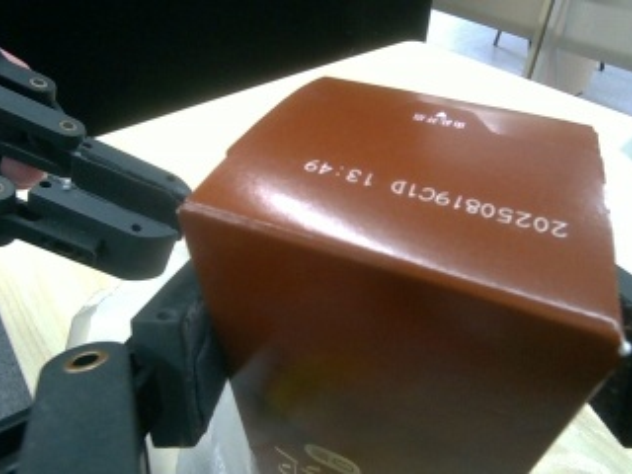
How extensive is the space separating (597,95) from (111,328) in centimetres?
226.8

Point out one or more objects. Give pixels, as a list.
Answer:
- box [407, 287]

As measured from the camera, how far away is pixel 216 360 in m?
0.075

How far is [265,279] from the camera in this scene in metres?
0.056

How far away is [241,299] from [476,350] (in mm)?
34

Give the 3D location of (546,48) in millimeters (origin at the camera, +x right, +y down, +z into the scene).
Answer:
(835, -686, 1489)

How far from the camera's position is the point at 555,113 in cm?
46.9

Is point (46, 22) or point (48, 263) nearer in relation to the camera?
point (48, 263)

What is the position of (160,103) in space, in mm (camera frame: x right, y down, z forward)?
(-394, -341, 1132)

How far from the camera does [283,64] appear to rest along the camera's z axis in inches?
51.93

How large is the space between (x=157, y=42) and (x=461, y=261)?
3.835 feet

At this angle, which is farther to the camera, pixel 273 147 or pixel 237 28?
pixel 237 28

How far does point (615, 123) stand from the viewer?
1.481 feet

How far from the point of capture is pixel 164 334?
0.064 m

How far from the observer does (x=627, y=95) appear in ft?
6.098

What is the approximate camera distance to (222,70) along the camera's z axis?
47.11 inches

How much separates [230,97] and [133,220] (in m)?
0.391

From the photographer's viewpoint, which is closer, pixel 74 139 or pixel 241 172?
pixel 241 172
